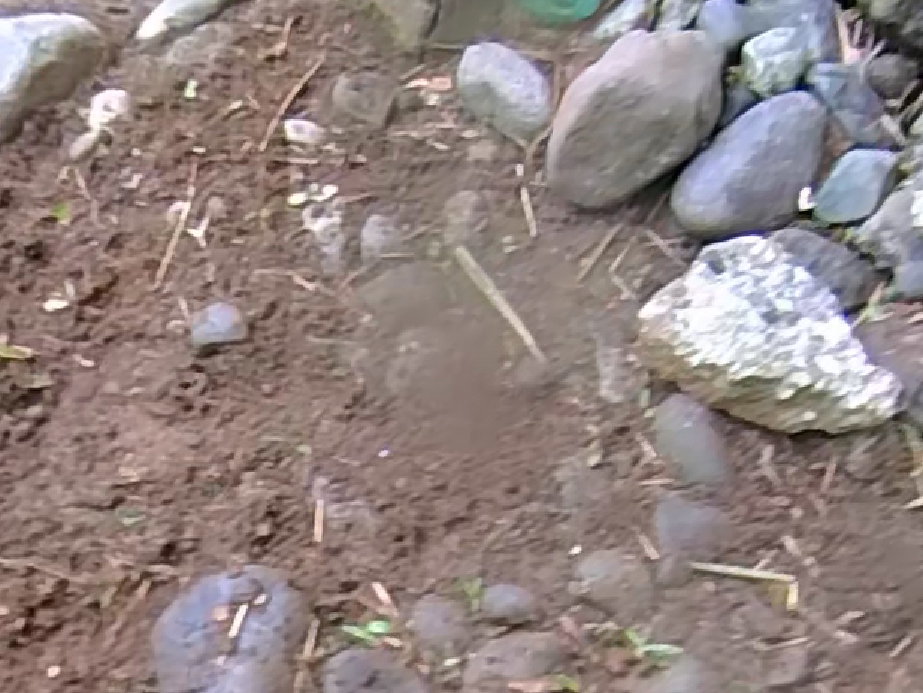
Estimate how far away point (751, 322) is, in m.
0.555
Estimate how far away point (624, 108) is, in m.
0.602
